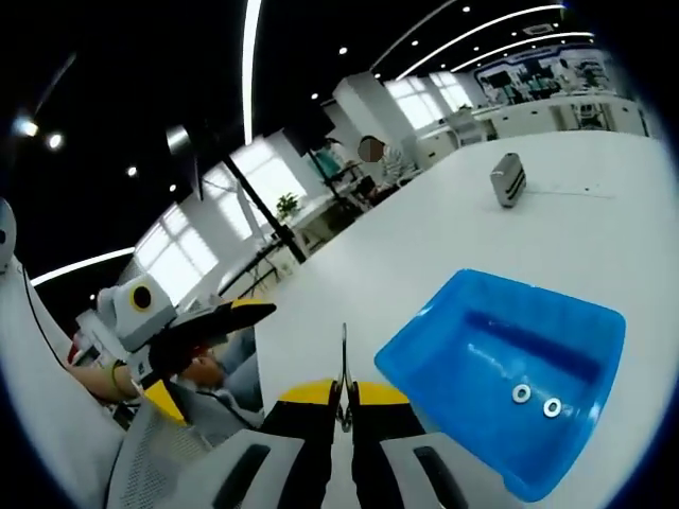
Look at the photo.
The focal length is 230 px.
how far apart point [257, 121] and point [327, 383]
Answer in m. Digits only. 4.434
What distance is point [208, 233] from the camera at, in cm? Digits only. 372.4
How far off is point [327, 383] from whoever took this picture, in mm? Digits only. 95
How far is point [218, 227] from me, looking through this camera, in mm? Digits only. 3766
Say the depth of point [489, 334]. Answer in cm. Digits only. 16.8
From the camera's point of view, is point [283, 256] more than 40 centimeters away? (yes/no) Yes
